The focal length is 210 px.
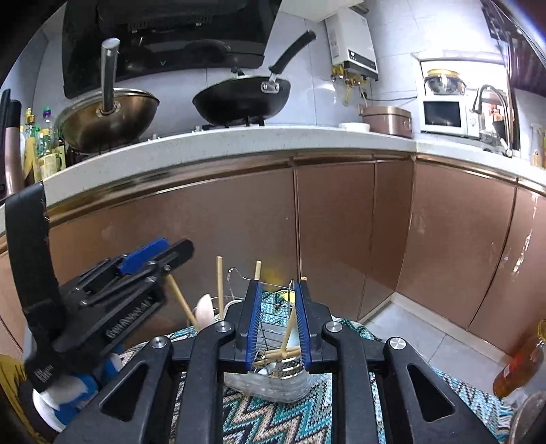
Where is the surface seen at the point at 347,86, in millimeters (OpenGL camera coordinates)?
(453, 945, -1070)

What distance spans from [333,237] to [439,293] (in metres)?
0.651

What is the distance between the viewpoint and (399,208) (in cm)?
69.6

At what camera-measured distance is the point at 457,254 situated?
1.987 ft

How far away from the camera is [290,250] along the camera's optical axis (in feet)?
1.532

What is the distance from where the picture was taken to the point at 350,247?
0.590 meters

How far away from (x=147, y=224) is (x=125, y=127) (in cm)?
32.8

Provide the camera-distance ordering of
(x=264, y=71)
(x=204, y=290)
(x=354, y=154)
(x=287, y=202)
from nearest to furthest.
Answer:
(x=204, y=290) → (x=287, y=202) → (x=354, y=154) → (x=264, y=71)

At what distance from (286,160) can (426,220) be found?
677mm

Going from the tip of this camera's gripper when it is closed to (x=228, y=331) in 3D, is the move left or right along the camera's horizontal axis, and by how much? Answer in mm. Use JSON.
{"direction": "left", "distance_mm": 21}

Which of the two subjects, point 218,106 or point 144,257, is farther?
point 218,106

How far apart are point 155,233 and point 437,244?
93.8cm

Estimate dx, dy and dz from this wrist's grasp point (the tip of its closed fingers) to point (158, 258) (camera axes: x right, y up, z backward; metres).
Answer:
(-0.095, 0.017, -0.017)

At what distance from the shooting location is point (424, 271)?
76.3cm

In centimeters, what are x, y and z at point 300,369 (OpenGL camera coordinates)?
(2.4, -14.5, -19.1)

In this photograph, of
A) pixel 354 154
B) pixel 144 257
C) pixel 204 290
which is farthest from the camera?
pixel 354 154

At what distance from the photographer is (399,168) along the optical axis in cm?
63.0

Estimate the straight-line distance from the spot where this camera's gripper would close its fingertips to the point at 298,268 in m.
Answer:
0.373

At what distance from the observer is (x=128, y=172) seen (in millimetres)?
247

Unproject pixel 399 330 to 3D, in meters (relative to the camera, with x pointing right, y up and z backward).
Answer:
(0.571, -0.461, -0.795)

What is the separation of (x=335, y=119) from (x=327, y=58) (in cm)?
43.1

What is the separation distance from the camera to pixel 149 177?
0.274m

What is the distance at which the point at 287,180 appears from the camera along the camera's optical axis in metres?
0.408

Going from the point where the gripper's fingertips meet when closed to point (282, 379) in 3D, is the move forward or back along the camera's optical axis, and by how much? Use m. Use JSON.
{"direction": "forward", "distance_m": 0.057}

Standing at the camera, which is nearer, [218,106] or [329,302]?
[218,106]

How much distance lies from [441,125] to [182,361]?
57.81 inches

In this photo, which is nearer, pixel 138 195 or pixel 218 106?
pixel 138 195
